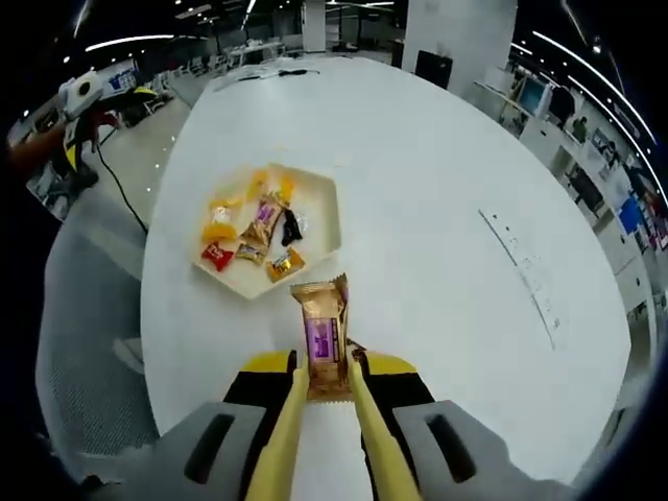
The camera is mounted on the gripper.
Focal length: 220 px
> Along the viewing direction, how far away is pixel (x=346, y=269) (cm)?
27
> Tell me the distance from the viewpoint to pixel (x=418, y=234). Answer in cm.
30
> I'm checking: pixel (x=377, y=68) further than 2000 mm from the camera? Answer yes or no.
no
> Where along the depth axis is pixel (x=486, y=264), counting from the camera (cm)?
27
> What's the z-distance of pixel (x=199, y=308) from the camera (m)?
0.24
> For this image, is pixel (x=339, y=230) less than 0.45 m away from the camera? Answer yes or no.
yes
